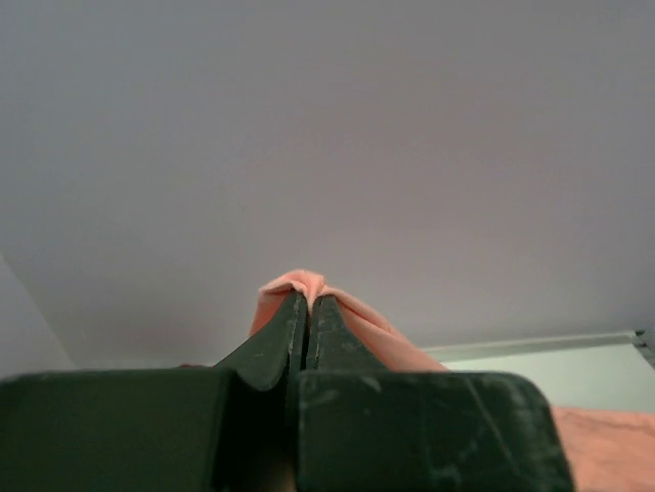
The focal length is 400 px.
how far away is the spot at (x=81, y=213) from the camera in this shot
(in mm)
~535 millimetres
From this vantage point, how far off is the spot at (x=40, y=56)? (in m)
~0.409 metres
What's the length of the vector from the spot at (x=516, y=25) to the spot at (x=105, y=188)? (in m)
~0.529 metres
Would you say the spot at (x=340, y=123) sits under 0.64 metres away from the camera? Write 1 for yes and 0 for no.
1
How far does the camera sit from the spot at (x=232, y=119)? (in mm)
~474 millimetres
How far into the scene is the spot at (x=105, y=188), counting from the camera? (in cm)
~51.5 centimetres
